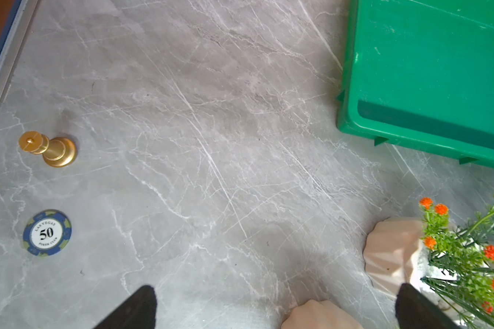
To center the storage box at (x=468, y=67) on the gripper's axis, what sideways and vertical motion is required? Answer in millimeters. right: 287 millimeters; up: 34 millimeters
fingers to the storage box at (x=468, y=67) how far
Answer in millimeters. 438 millimeters
